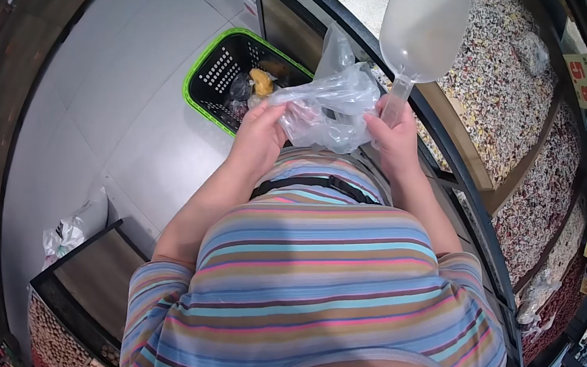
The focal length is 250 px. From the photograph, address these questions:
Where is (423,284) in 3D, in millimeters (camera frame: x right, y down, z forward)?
(121, 94, 191)

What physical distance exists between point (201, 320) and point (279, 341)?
67mm

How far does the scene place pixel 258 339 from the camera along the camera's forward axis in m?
0.151

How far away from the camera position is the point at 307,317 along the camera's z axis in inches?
6.56

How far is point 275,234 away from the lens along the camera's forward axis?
0.227 meters

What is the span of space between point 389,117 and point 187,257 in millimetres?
337

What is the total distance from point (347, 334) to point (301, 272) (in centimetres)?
7.0

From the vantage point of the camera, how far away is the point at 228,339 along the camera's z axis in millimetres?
151

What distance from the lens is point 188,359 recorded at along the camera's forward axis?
14.1 centimetres

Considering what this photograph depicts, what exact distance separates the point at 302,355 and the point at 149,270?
0.740 feet

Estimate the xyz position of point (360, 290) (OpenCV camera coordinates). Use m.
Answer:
(0.056, 0.089, 0.186)

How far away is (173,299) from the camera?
199 millimetres

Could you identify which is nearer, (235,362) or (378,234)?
(235,362)

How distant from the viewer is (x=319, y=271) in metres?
0.205

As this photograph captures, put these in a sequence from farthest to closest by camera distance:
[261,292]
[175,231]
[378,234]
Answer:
[175,231]
[378,234]
[261,292]

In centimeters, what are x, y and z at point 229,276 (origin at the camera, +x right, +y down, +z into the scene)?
(-5.7, 8.2, 20.2)

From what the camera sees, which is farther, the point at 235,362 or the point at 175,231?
the point at 175,231

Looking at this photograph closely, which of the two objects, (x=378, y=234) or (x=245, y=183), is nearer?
(x=378, y=234)

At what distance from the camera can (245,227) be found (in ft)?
0.770

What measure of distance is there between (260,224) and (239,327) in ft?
0.336

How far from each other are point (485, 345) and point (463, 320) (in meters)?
0.041

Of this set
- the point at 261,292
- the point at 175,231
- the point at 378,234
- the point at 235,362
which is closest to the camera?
the point at 235,362

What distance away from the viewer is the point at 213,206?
1.025 feet
